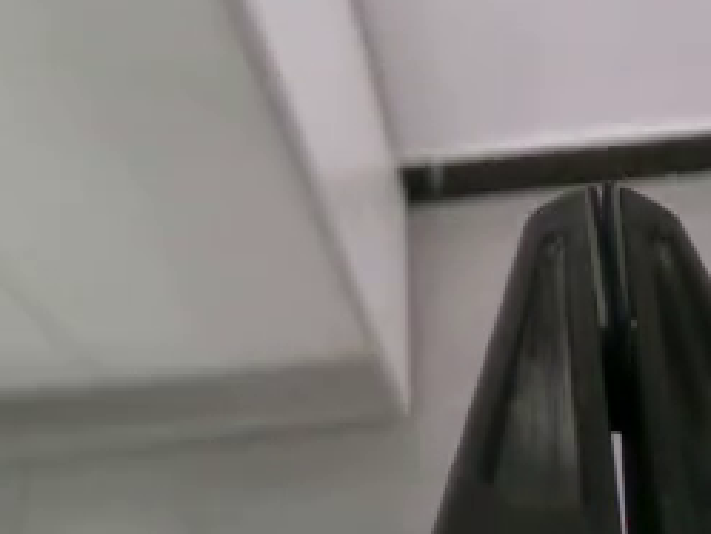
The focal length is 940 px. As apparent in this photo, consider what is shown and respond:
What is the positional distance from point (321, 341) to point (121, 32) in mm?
450

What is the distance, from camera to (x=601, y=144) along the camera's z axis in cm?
128.1

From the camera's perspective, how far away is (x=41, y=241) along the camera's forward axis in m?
0.862

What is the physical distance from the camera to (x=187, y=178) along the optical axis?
79.4cm

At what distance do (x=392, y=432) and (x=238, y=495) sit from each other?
0.197 meters

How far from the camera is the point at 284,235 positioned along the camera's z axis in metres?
0.863

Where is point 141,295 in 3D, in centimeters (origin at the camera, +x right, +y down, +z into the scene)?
(-19.8, 2.7, 94.4)

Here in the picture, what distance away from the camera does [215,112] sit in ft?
2.397

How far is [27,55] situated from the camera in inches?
26.77

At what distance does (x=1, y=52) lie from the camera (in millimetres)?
677

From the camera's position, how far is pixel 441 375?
1.183 m

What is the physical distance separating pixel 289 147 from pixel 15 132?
19.6cm

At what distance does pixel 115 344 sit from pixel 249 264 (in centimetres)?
20.3

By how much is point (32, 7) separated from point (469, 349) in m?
0.703

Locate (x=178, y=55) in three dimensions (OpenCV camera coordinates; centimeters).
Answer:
(-11.8, -14.6, 68.1)

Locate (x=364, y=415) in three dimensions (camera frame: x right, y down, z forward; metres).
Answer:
(0.015, 0.184, 1.174)

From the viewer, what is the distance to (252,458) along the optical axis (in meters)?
1.187
